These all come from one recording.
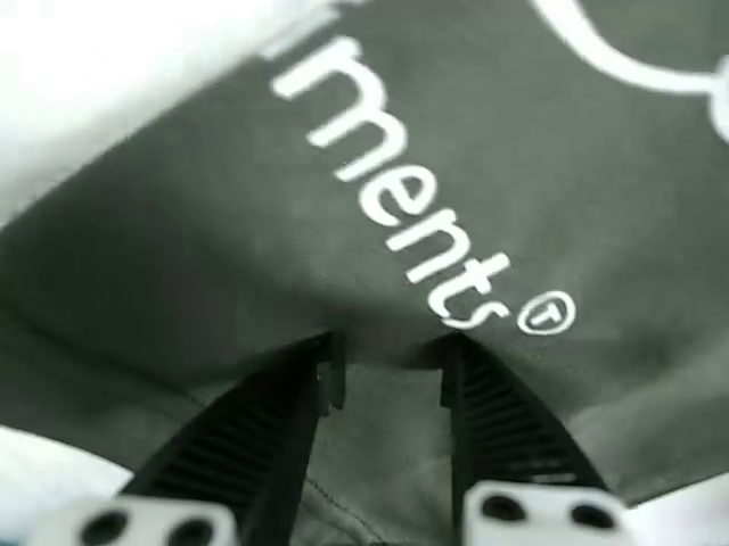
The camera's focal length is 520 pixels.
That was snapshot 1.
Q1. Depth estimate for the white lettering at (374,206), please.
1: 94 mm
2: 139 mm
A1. 1

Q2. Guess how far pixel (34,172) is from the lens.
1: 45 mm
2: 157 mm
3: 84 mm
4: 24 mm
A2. 3

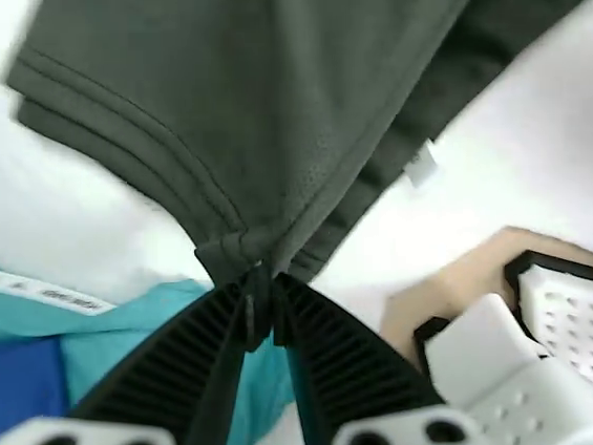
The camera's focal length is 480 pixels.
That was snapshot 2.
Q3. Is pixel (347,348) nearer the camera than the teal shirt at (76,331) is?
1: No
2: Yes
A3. 2

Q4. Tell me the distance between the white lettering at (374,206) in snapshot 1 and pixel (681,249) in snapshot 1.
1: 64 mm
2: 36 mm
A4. 1

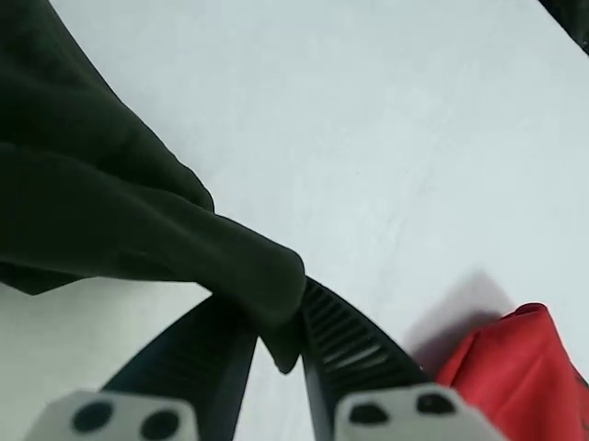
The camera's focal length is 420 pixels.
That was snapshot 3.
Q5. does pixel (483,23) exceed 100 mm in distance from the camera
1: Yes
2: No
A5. 1

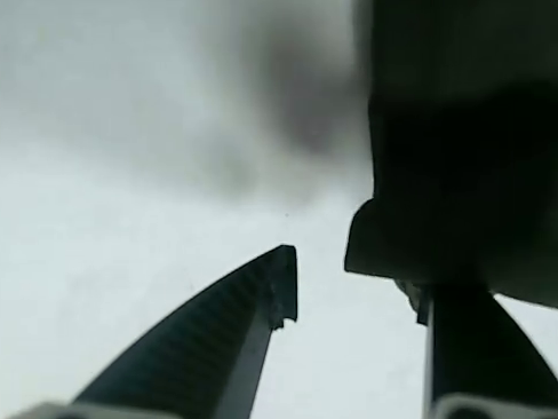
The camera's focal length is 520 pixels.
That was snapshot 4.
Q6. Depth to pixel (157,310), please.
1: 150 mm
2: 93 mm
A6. 1

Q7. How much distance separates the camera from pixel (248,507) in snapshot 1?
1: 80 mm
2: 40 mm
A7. 1

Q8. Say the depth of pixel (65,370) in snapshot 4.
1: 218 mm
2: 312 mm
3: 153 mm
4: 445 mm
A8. 3

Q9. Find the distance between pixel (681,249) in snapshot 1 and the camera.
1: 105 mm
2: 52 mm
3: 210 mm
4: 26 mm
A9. 1

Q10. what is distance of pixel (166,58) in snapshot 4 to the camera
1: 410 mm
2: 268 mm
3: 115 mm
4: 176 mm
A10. 3

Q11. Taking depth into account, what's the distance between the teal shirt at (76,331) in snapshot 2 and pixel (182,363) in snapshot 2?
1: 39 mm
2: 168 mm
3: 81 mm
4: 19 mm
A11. 2

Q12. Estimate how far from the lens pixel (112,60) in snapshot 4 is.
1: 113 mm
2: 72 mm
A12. 1

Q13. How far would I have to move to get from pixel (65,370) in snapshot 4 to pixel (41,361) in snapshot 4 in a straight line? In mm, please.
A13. 7 mm

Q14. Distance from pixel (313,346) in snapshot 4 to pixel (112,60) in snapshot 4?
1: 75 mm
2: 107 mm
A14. 2

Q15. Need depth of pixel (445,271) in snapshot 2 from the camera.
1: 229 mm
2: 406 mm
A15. 1

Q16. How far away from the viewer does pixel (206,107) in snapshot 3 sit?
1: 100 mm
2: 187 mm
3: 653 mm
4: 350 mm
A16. 2

